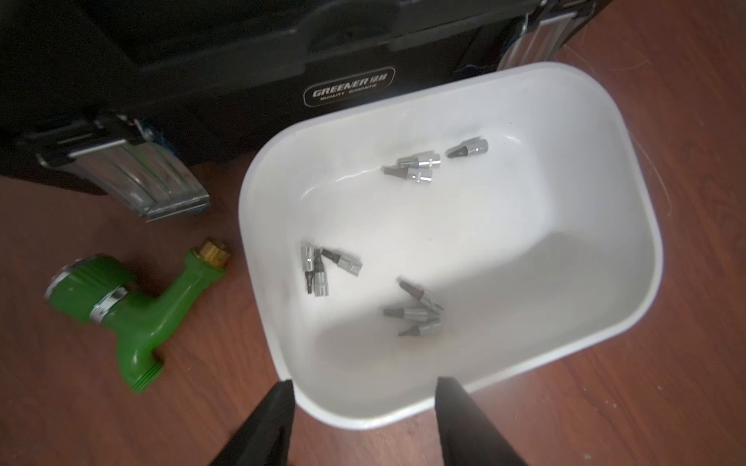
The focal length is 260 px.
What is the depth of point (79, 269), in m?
0.167
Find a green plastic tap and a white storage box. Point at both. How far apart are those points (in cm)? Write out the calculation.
Green plastic tap: at (94, 292), depth ≈ 16.8 cm
White storage box: at (527, 237), depth ≈ 22.1 cm
Gap in the image plane ≈ 31.2 cm
Depth gap = 22.1 - 16.8 = 5.3 cm
Total distance = √(gap in the image plane² + depth gap²) = √(31.2² + 5.3²) = 31.6 cm
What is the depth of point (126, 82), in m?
0.100
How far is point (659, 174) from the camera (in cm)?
23.8
